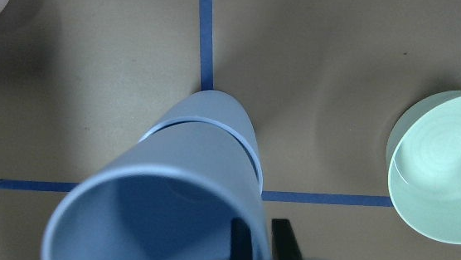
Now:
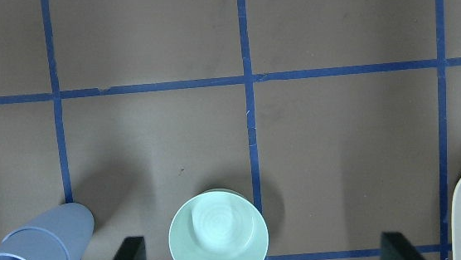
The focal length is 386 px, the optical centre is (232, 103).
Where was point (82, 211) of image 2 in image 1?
[235, 104]
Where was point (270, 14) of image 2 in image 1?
out of view
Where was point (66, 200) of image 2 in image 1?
[203, 86]
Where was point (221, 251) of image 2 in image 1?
[437, 187]
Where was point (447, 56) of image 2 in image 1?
out of view
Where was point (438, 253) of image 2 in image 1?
out of view
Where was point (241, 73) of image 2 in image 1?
out of view
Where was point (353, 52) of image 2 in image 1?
out of view
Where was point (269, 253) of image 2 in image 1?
out of view
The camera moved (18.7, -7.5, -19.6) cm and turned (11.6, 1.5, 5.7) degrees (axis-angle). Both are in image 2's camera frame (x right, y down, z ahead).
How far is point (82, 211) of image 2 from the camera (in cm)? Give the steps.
Match in image 1: (235, 104)
Lens distortion: small
Without the rotation = (235, 104) rotated by (-11.6, -1.5, -5.7) degrees = (229, 183)
Parallax in x = 229 − 82 = 147 px
Pixels from centre = 229 − 232 = -3 px
Depth = (focal length × move right − pixels from centre × move ahead) / parallax = (386 × 18.7 − (-3) × (-19.6)) / 147 = (7218.2 − 58.8) / 147 = 7159.4 / 147 = 48.7 cm
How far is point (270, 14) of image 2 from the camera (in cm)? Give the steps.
Match in image 1: out of view, so can't triangulate
Depth by eye ≈ 46.9 cm
